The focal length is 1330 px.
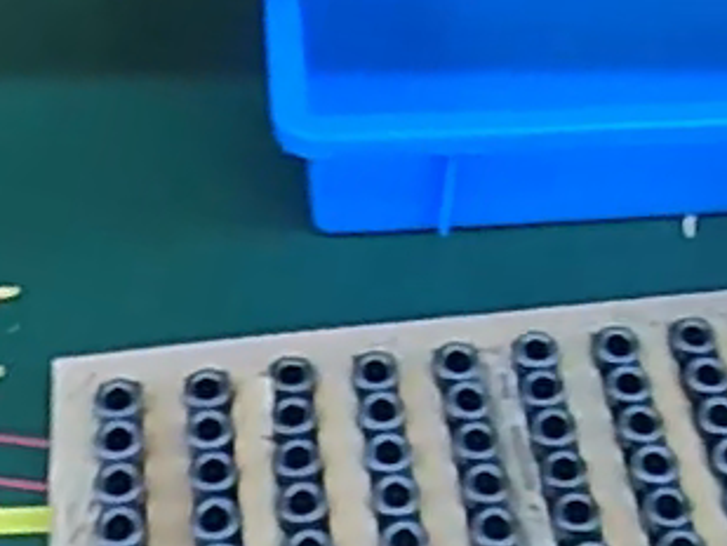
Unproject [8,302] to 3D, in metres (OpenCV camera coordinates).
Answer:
(-0.143, 0.012, 0.548)

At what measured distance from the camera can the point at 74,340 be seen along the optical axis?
21.09 inches

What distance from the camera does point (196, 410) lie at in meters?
0.483

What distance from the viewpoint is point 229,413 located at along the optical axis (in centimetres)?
48.1

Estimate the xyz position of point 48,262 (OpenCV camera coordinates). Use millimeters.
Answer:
(-130, -4, 561)

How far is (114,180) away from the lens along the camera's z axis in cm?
58.8

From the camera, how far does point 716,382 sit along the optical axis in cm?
48.8

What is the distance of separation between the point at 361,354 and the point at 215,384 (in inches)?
2.15

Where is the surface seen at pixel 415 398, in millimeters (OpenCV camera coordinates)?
(19, 46, 486)

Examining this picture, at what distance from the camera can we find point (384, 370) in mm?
490

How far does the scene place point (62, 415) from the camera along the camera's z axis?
489mm

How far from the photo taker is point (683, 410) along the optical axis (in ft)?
1.581

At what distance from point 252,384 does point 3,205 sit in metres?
0.164

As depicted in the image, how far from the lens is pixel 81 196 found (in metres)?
0.584
